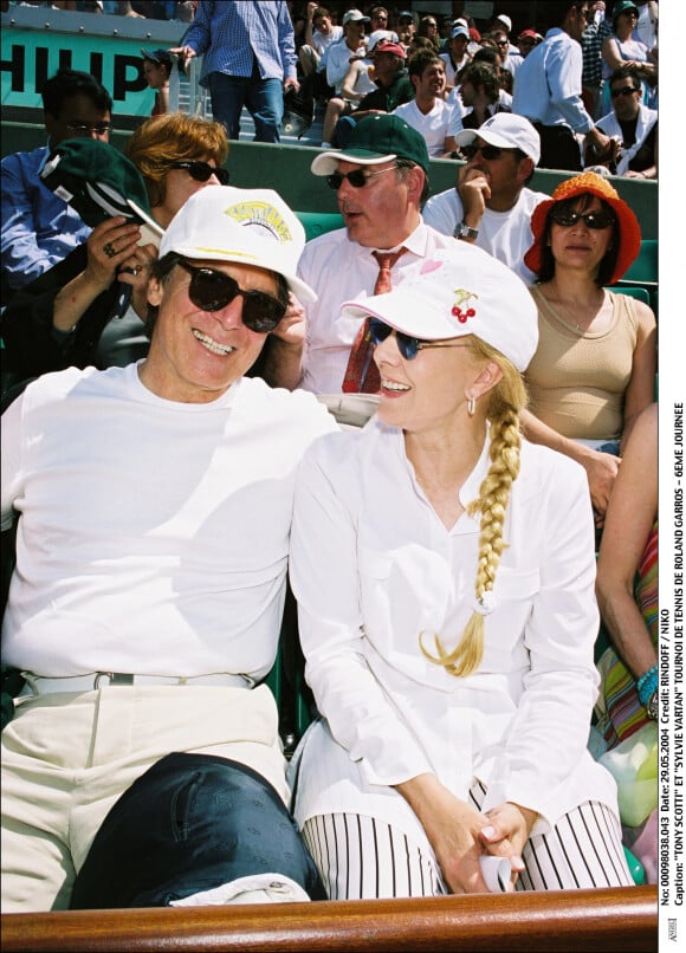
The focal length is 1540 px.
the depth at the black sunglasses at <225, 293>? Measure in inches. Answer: 83.5 in
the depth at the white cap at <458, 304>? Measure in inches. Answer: 83.9 in
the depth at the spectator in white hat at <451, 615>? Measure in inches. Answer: 84.6 in
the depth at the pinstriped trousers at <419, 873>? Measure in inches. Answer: 78.1 in
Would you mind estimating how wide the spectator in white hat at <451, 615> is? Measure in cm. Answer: 41.6 cm
